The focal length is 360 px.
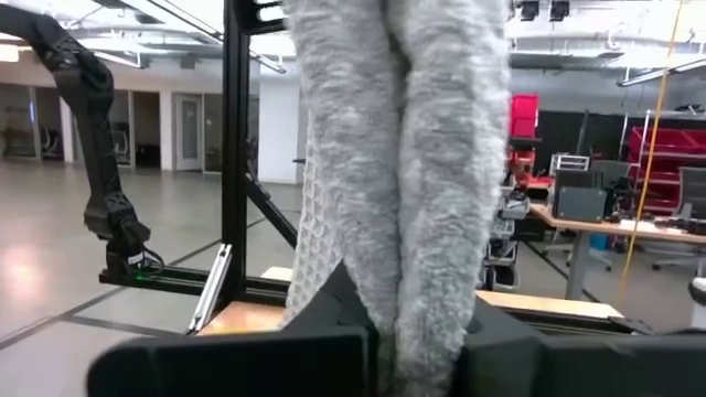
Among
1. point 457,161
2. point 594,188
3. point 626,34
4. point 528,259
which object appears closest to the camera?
point 457,161

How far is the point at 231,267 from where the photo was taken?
0.631 m

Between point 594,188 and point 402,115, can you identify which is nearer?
point 402,115

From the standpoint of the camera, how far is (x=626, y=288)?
3.030 m

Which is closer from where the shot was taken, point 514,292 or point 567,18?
point 514,292

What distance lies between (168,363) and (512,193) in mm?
2333

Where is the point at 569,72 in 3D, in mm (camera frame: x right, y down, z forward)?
(2603, -1568, 4266)

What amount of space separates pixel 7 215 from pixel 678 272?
22.759ft

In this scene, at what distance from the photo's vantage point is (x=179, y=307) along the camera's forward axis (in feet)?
7.294

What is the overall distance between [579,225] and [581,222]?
0.059 metres

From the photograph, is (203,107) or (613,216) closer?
(613,216)

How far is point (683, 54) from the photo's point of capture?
390.6 centimetres

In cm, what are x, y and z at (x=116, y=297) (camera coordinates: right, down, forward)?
(-155.0, 62.1, 228.7)

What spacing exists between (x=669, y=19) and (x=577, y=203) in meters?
3.454

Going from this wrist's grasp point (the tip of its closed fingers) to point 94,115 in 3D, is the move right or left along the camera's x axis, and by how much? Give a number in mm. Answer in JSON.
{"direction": "left", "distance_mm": 467}

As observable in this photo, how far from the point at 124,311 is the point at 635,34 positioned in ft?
18.114

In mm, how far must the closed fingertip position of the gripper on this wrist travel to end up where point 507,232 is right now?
2207

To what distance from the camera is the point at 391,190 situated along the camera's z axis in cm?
6.8

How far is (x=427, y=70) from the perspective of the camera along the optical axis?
0.212 ft

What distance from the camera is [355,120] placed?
6.7 centimetres

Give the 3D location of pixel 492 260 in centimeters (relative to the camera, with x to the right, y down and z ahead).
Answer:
(84.9, 36.6, 218.8)

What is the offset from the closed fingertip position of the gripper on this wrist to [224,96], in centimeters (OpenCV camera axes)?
(-23.0, -19.6, 48.7)

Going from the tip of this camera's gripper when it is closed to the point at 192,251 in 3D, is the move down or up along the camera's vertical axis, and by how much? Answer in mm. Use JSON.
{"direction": "down", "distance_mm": 390}

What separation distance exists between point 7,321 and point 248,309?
2.192 metres

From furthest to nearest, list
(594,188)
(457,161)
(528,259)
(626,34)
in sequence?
(626,34)
(528,259)
(594,188)
(457,161)

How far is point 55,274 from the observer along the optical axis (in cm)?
253.5

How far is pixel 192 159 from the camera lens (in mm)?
4571
